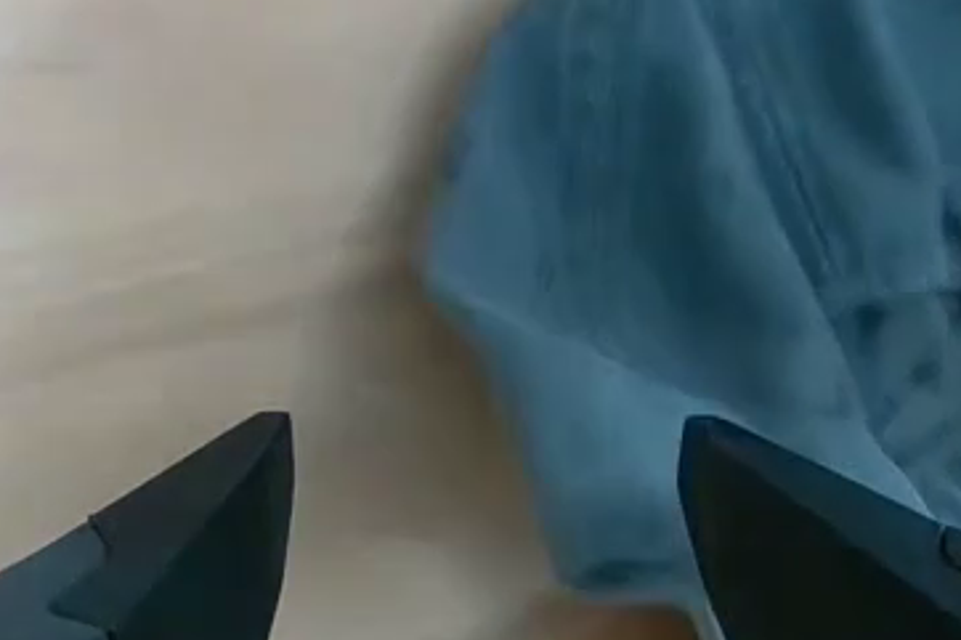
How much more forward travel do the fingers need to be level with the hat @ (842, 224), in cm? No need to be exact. 8 cm
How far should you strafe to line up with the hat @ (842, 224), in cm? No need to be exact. 8 cm to the right
